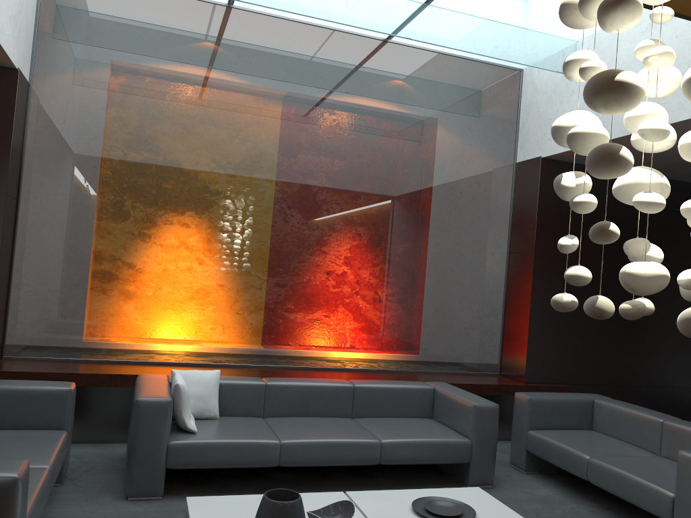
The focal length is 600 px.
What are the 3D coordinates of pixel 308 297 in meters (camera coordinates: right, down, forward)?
(-0.38, 0.39, 6.05)

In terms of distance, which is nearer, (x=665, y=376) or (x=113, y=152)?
(x=113, y=152)

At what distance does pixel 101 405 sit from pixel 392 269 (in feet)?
10.1

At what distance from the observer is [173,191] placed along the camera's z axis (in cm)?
564

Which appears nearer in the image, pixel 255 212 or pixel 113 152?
pixel 113 152

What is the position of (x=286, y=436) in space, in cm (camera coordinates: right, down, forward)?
(-42, 127, 427)

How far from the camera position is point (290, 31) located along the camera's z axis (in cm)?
600

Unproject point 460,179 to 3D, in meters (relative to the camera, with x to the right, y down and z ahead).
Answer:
(1.27, -0.88, 6.59)

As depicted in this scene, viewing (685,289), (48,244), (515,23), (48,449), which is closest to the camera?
(685,289)

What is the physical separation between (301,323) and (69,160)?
2631 mm

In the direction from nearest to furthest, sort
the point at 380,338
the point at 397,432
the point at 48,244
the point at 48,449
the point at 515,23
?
the point at 48,449
the point at 397,432
the point at 48,244
the point at 515,23
the point at 380,338

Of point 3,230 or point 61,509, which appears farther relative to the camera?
point 3,230

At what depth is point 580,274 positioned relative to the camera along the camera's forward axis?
1.69 metres

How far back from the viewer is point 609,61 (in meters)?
5.53

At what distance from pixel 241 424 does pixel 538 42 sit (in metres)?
4.48

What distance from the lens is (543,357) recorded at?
20.9 feet

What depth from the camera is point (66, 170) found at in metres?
5.35

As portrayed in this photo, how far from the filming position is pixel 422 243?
6448 mm

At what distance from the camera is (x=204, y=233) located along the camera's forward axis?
5.72 meters

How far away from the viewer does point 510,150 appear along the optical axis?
22.3ft

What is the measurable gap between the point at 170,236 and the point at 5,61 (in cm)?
192

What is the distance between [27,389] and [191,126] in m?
2.83

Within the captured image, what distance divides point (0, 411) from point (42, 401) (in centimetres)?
25
